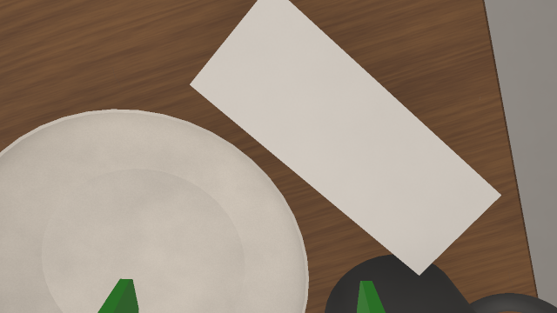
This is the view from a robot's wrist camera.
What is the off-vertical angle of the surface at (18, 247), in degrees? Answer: 68
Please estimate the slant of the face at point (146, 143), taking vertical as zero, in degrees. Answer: 66
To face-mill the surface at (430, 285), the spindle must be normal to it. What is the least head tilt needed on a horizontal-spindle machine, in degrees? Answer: 0
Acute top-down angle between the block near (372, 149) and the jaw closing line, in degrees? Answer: 41
